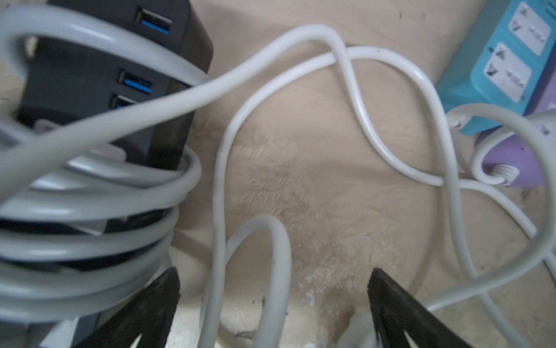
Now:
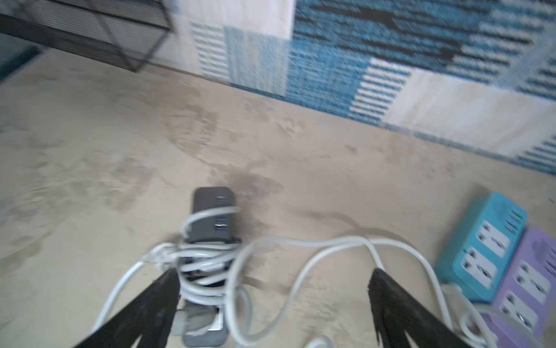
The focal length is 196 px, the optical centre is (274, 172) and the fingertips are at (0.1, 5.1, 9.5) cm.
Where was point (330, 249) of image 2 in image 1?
[278, 80]
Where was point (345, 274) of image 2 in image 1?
[307, 121]
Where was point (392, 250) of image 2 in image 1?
[377, 70]
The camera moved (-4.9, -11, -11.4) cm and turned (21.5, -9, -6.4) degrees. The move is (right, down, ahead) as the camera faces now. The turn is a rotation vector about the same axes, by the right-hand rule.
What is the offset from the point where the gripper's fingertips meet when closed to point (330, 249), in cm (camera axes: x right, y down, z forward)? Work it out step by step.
Same point in image 1: (278, 80)
Lens distortion: small, but non-square pixels can throw off triangulation
Depth by eye ~ 28.3 cm
Right of the camera ~ 8.1 cm
Down from the camera ~ 10.4 cm
Offset = (right, down, depth) - fingertips = (8.1, 10.4, 28.3) - (0.1, 5.1, 9.5) = (8.0, 5.3, 18.8) cm
Is that point where the fingertips would close? no
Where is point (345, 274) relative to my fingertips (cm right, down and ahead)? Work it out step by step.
Same point in image 1: (307, 121)
Lens distortion: small, but non-square pixels can throw off triangulation
Depth by eye ~ 26.9 cm
Right of the camera ~ 9.7 cm
Down from the camera ~ 13.1 cm
Offset = (right, down, depth) - fingertips = (9.7, 13.1, 26.9) - (0.1, 5.1, 9.5) = (9.6, 8.0, 17.4) cm
Is that point where the fingertips would close? no
